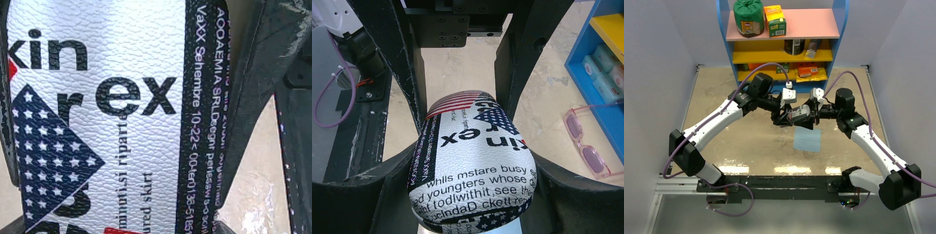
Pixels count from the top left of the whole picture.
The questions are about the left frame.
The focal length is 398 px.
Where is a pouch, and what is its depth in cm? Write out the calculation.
Location: (119, 138)
Edges: (18, 165), (222, 165)
Apparent span = 222 - 18 = 204 px
Actual span: about 5.9 cm
Depth = focal length * actual span / apparent span = 398 * 5.9 / 204 = 11.5 cm
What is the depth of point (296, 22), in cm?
10.3
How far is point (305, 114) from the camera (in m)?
0.429
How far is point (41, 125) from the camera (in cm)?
10.4
